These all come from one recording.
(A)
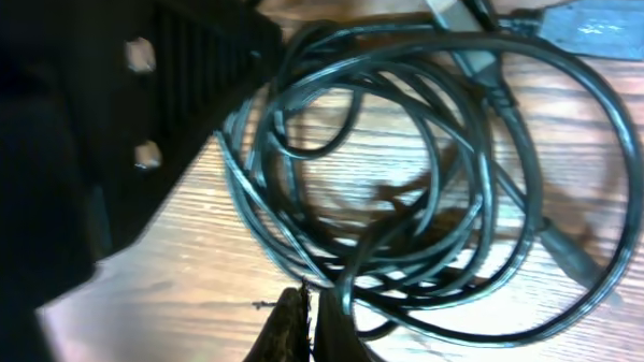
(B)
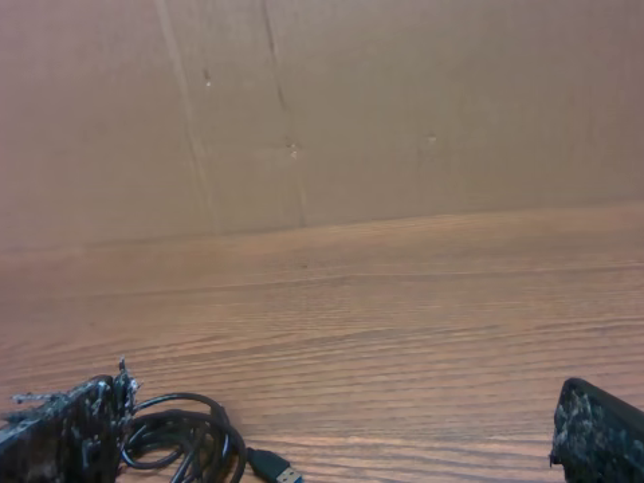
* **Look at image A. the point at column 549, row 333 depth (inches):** 6.1
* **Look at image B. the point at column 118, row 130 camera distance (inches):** 25.6
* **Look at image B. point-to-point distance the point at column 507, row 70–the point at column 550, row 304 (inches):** 11.8
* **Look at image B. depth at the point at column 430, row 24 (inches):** 20.4
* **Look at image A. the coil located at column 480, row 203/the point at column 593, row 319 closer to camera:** coil located at column 480, row 203
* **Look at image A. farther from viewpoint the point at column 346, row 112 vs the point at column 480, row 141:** point at column 346, row 112
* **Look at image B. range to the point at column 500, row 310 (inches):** 15.7
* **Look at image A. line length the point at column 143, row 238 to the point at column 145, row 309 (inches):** 3.2
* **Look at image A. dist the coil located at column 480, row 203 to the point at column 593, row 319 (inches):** 3.3
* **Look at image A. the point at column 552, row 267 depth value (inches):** 5.8
